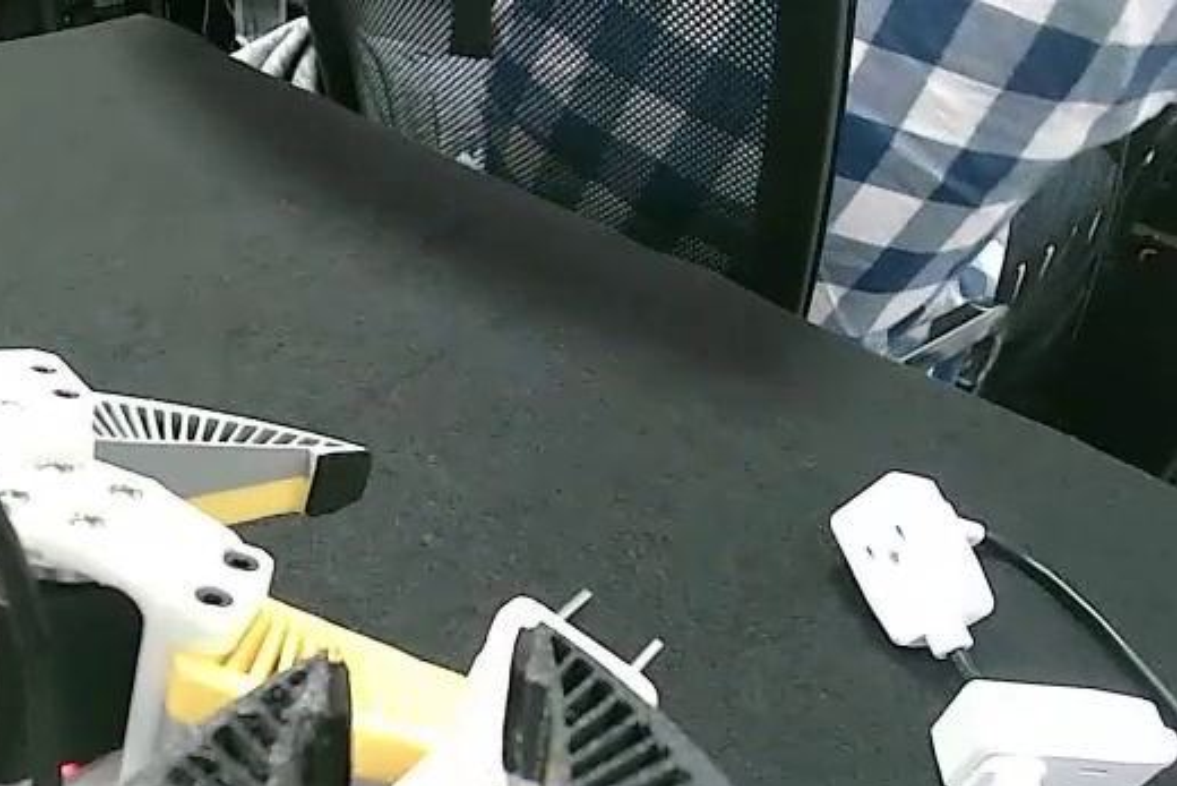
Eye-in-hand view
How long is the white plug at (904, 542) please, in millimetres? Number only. 54
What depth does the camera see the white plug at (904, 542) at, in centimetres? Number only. 30.4
